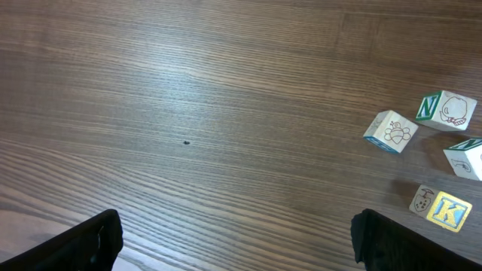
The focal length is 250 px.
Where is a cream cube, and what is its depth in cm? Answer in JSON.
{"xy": [446, 110], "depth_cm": 22.0}
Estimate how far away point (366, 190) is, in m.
0.26
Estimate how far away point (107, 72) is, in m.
0.30
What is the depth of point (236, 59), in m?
0.28
